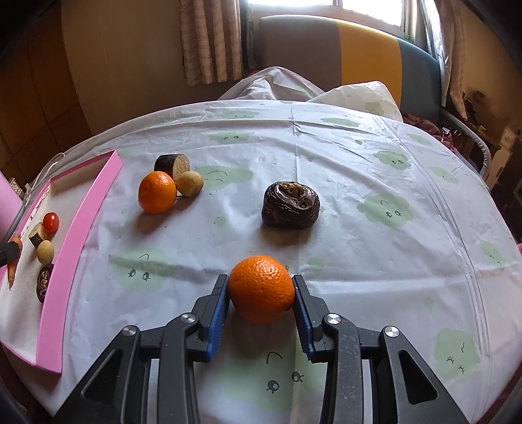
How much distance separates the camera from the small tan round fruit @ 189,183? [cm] about 18.0 cm
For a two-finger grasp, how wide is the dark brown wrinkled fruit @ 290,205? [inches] about 1.7 in
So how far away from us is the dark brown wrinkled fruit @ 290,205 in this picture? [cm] about 14.6 cm
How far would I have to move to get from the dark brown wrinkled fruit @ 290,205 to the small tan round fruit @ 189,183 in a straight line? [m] about 0.099 m
